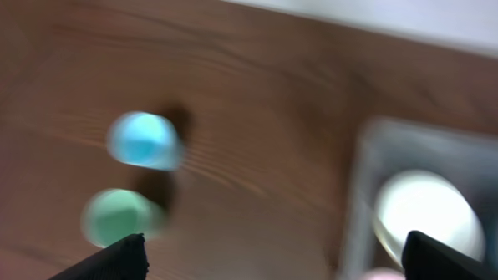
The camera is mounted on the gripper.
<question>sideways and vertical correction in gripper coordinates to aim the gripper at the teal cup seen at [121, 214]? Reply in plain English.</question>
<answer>The alignment correction needed for the teal cup seen at [121, 214] in the gripper frame is 21.4 cm left and 18.3 cm down.</answer>
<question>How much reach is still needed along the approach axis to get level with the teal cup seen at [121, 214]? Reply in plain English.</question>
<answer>The axial distance from the jaws to the teal cup seen at [121, 214] is 23.9 cm.</answer>
